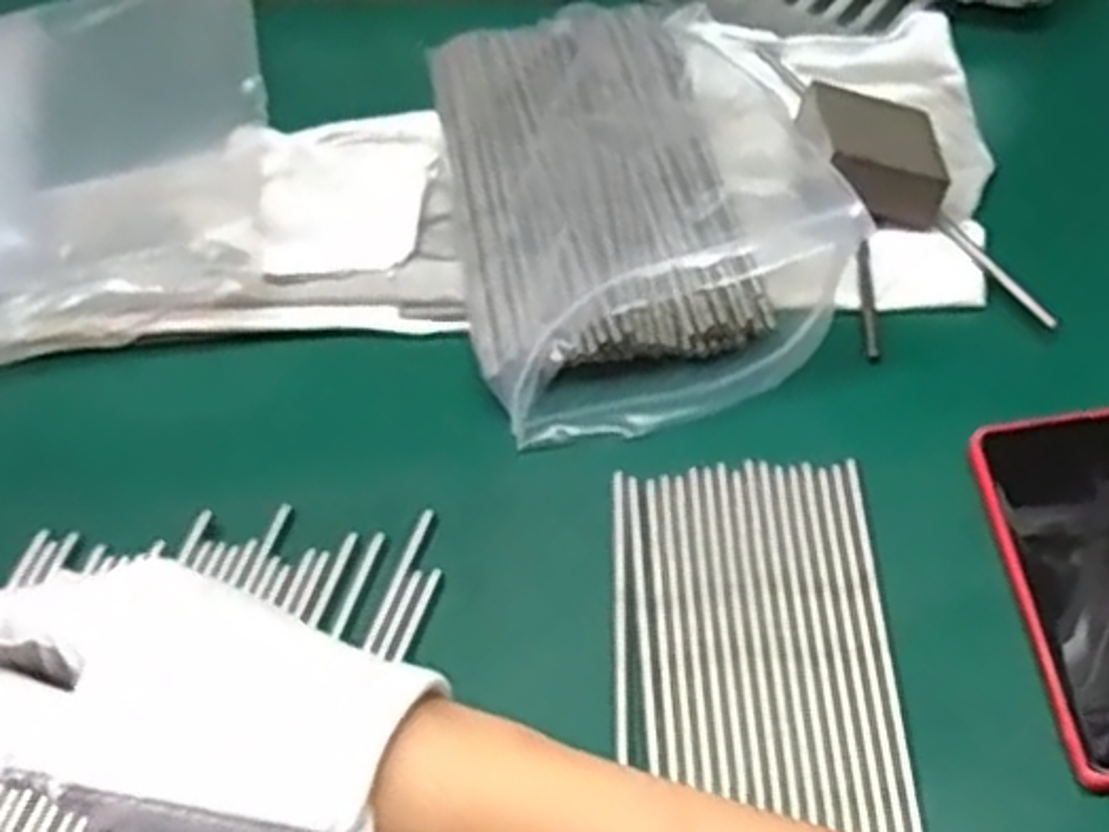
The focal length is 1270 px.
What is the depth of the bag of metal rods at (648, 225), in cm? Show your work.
Opposite edges: (637, 5), (637, 437)
Real size ~ 20.7 cm
Apparent size = 437 - 5 = 432 px
Depth = focal length * real size / apparent size = 1270 * 20.7 / 432 = 60.9 cm
